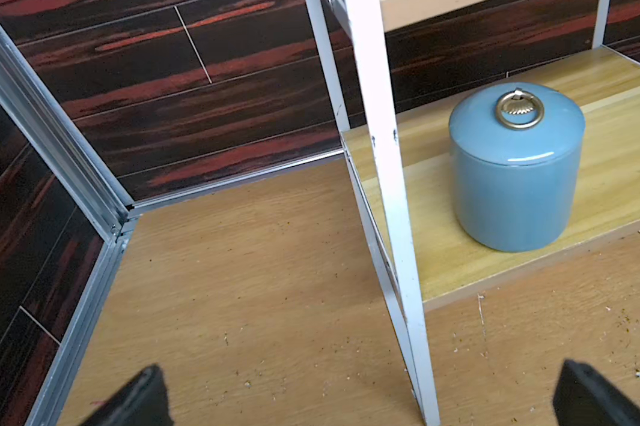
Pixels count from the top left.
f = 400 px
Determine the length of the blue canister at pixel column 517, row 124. ~9.6 cm
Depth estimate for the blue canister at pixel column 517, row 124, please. ~21.2 cm
